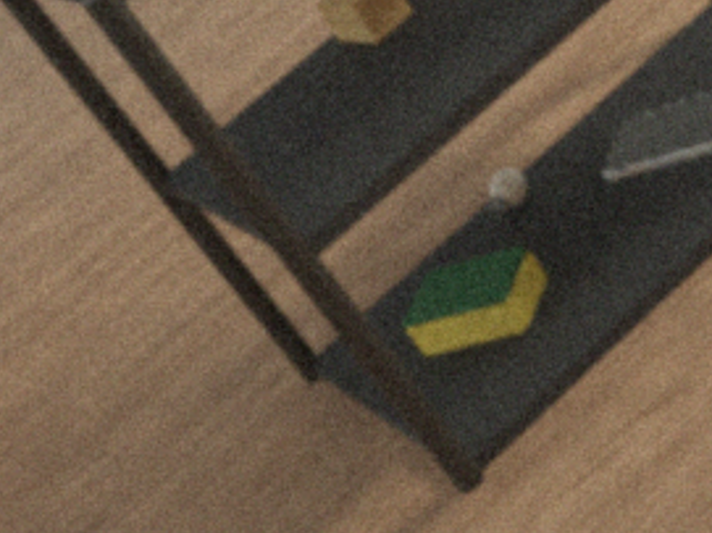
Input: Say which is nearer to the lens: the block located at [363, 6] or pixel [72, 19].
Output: block located at [363, 6]
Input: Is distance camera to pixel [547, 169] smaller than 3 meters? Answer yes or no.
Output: Yes.
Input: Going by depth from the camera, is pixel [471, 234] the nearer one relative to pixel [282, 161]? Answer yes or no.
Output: No.
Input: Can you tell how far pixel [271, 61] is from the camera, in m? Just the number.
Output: 2.05
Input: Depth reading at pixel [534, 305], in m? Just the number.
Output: 1.23
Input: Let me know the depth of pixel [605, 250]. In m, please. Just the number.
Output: 1.23
